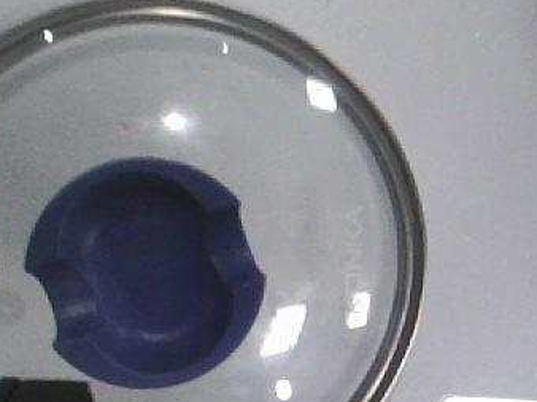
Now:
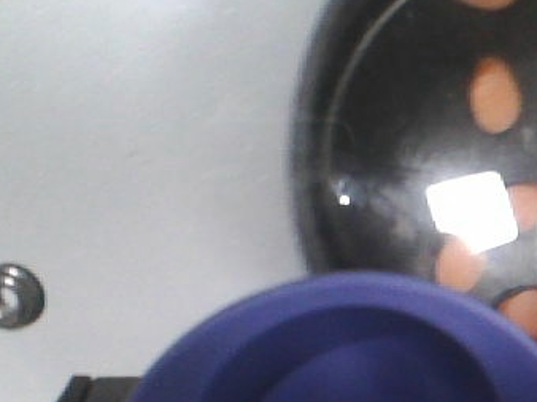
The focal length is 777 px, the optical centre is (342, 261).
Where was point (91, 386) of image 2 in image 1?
on the gripper
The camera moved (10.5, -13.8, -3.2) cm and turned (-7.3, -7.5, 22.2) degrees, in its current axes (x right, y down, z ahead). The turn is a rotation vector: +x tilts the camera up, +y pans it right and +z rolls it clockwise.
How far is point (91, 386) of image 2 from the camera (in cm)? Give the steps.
Match in image 1: it moves with the camera, so can't triangulate
Estimated depth ≈ 10.1 cm
